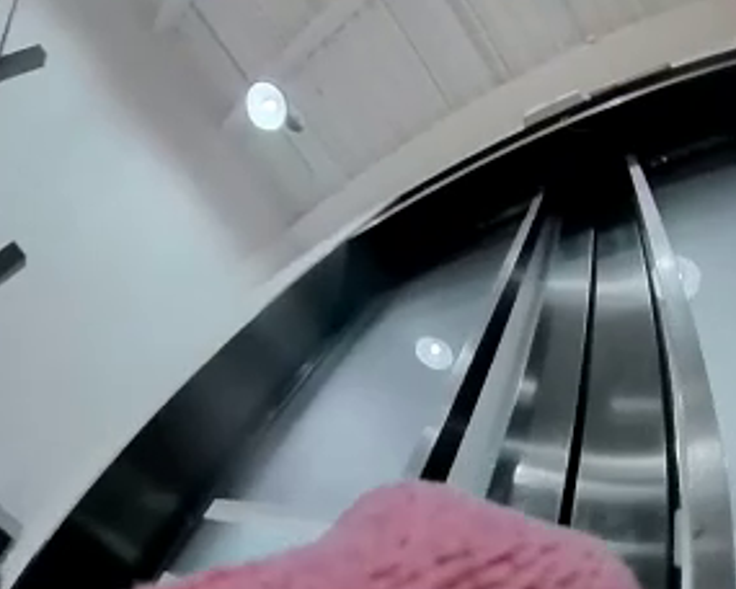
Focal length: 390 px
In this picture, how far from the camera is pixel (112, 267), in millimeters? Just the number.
3844
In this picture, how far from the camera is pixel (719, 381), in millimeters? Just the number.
301
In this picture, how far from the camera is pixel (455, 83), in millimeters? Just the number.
4050
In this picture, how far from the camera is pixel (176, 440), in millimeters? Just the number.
887
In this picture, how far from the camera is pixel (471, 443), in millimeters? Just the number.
391
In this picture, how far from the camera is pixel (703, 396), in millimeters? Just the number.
210
